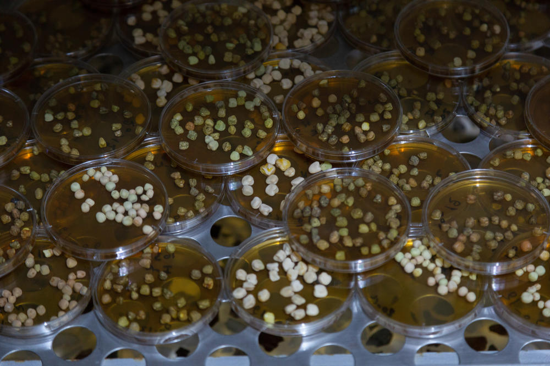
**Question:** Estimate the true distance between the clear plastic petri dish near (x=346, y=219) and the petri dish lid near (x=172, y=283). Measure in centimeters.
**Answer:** about 13.1 cm

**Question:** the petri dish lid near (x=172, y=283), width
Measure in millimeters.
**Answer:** about 92 mm

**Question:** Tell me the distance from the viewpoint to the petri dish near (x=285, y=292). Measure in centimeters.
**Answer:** about 61.4 cm

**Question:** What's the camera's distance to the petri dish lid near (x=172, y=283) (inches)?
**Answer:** about 24.5 in

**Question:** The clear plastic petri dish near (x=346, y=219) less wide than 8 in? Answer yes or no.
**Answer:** yes

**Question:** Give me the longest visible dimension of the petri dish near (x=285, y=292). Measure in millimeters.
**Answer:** about 86 mm

